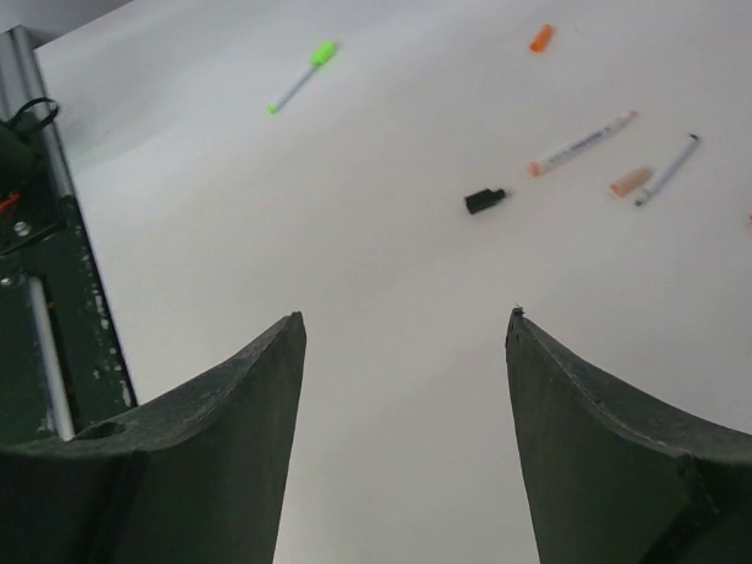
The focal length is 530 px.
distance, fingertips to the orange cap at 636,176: 356mm
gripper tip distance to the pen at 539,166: 341mm
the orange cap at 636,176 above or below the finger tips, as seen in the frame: above
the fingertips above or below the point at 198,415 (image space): above
